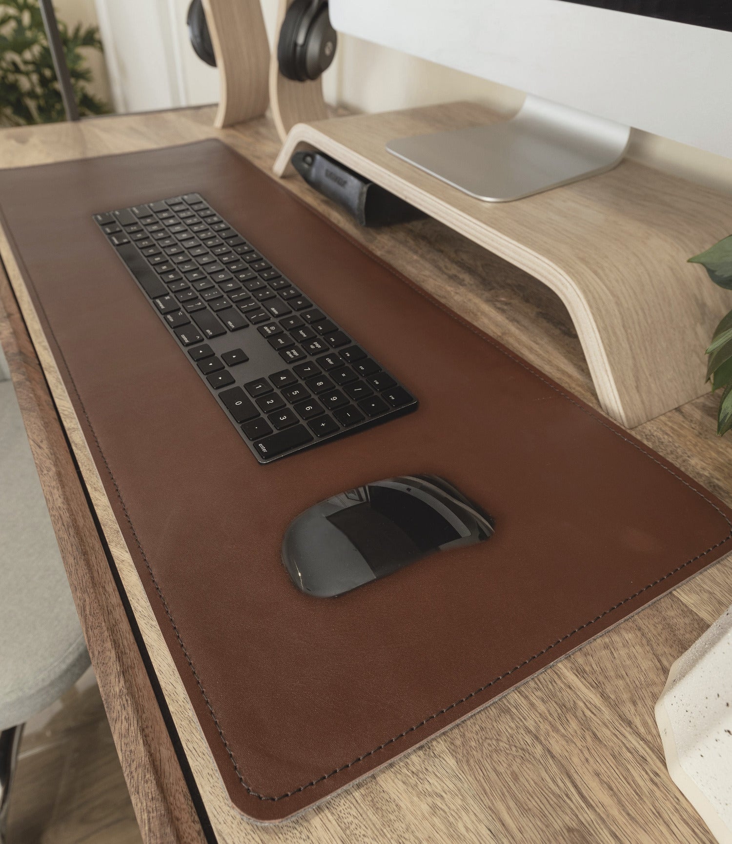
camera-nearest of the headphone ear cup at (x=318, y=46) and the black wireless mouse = the black wireless mouse
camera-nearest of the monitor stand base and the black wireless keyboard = the black wireless keyboard
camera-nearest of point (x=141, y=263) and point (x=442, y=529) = point (x=442, y=529)
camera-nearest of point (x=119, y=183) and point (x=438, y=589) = point (x=438, y=589)
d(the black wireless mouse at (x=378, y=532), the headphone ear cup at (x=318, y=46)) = 25 inches
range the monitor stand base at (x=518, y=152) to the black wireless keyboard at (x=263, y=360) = 12 inches
